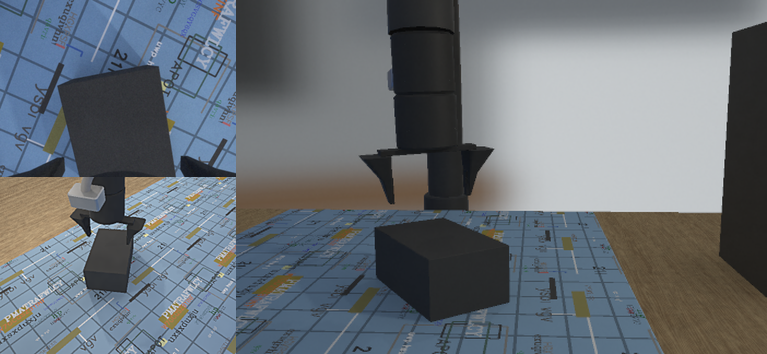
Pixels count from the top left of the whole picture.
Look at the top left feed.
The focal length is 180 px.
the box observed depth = 0.17 metres
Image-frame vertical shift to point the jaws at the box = Up
